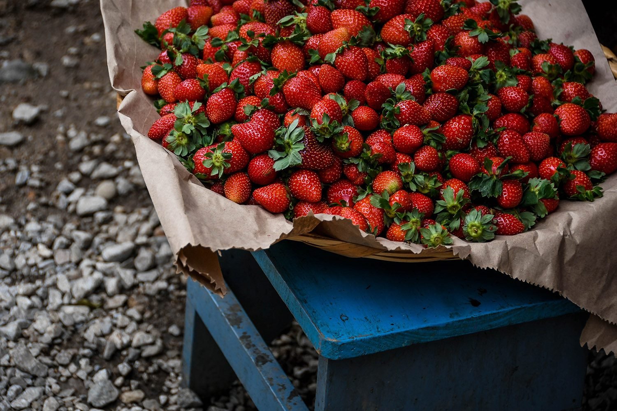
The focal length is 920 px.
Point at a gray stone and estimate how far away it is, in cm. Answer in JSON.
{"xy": [27, 361], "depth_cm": 105.3}
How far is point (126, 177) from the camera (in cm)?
135.8
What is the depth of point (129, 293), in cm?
118.3
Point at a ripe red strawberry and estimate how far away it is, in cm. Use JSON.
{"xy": [349, 215], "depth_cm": 76.1}
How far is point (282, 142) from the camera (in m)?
0.798
